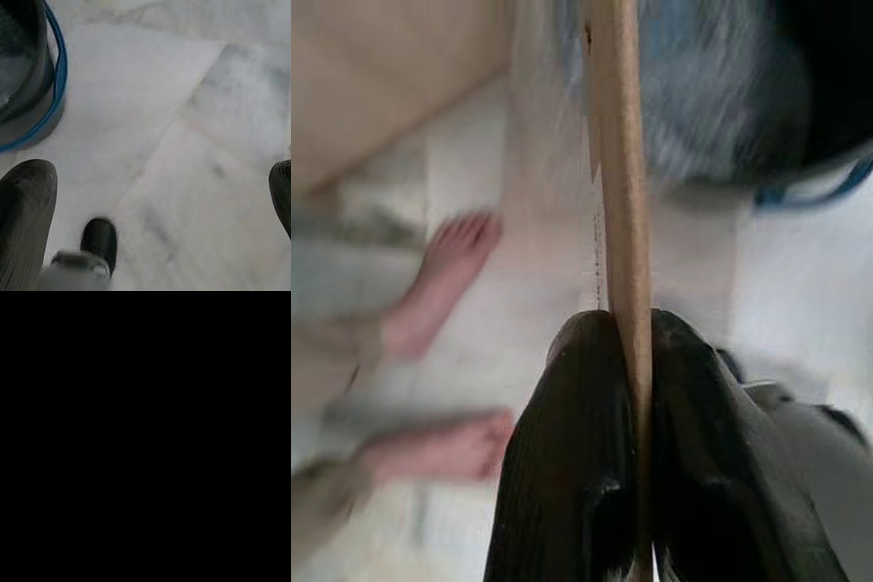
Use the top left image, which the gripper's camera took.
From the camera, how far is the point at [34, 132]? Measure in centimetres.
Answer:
47.5
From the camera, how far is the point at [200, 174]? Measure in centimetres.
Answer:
65.8
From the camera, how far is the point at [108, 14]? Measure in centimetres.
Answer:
70.0
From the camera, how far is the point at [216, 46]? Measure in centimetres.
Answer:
69.7
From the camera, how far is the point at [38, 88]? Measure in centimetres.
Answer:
43.6
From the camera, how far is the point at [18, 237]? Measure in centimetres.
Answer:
6.6
